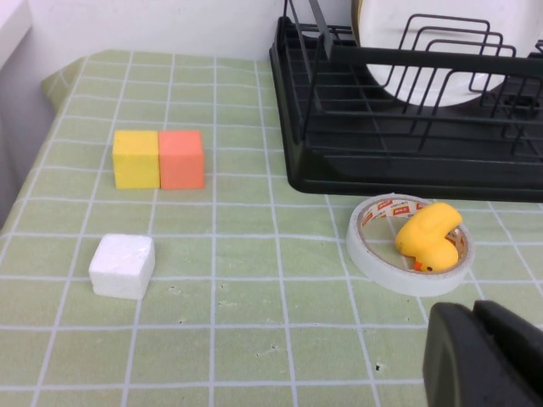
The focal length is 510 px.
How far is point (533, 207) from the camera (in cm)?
47.0
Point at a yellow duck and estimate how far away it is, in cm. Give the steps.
Pixel: (421, 241)
Edge pixels: (414, 215), (456, 262)
Span in pixels = √((456 − 414)² + (262 − 215)²) = 63 px
Physical span ≈ 4.6 cm
Depth = focal length × physical span / span in pixels = 510 × 4.6 / 63 = 37.2 cm
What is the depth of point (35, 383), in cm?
30.3
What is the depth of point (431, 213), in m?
0.389
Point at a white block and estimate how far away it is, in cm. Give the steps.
Pixel: (121, 267)
Edge pixels: (119, 298), (124, 235)
Span in pixels = √((124 − 119)² + (298 − 235)²) = 63 px
Physical span ≈ 4.4 cm
Depth = focal length × physical span / span in pixels = 510 × 4.4 / 63 = 35.6 cm
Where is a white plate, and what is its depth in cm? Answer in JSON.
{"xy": [517, 20], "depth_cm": 52.5}
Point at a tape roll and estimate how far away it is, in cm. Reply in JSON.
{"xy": [413, 283], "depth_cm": 37.2}
